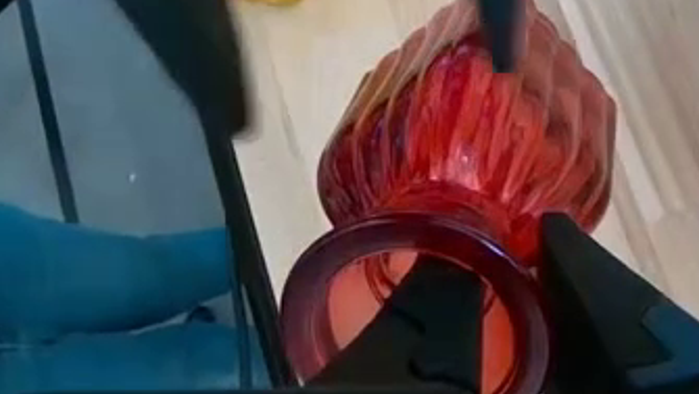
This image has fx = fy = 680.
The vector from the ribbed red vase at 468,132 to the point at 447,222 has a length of 2.5 cm.
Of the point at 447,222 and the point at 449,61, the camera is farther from the point at 449,61.
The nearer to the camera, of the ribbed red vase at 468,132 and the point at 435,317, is the point at 435,317.
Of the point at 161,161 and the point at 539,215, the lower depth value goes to the point at 539,215.
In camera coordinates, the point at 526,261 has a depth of 9.1 cm.
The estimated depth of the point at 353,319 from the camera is 10.2 cm.
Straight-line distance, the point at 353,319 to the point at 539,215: 3.3 cm.
